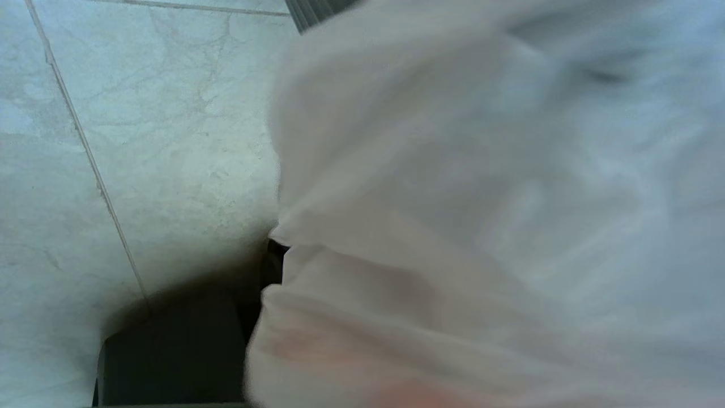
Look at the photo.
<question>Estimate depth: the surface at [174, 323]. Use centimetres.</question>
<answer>45.0 cm</answer>
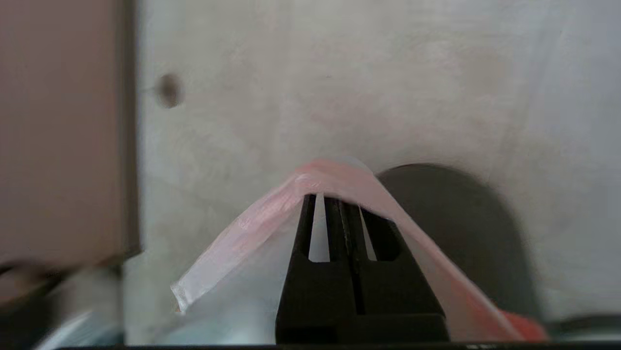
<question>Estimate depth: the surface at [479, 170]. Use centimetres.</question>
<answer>33.9 cm</answer>
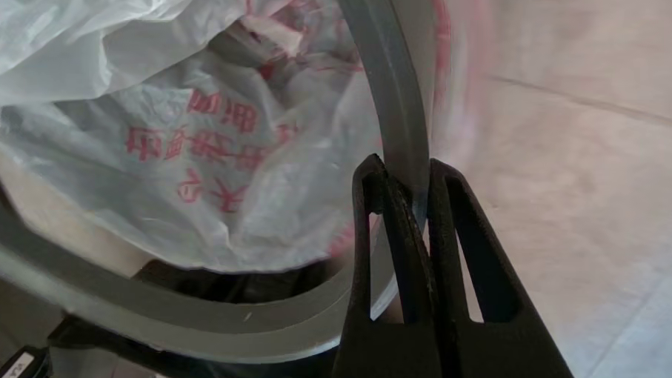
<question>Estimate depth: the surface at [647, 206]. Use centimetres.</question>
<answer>43.4 cm</answer>
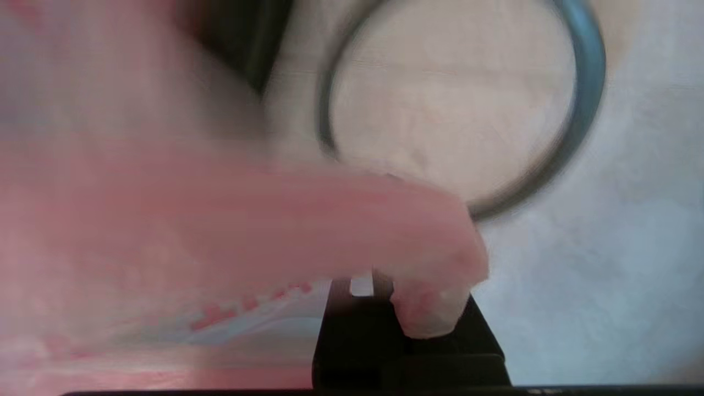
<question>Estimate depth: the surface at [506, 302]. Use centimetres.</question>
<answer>49.0 cm</answer>
